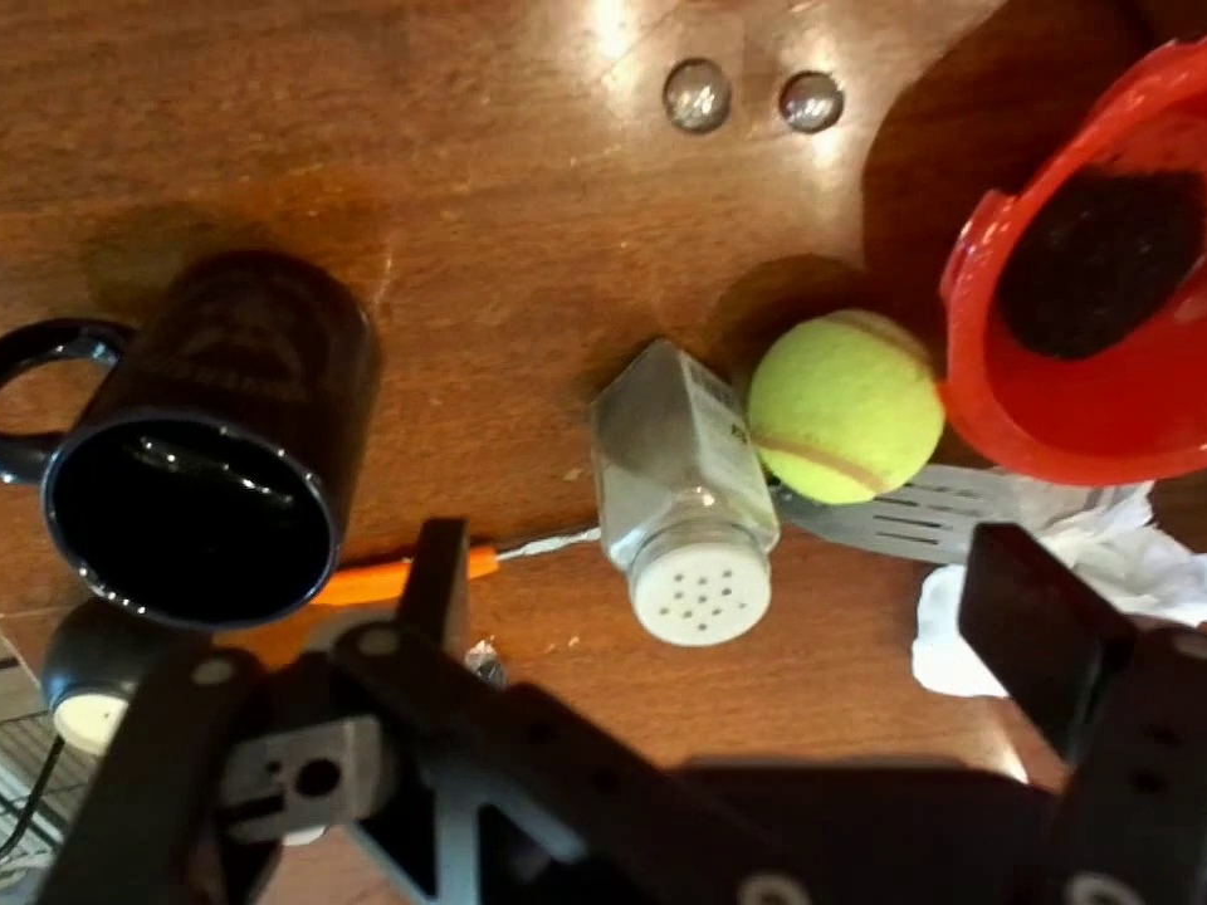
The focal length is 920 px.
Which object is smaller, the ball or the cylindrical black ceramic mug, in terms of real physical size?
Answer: ball
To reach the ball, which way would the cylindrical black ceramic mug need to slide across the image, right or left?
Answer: right
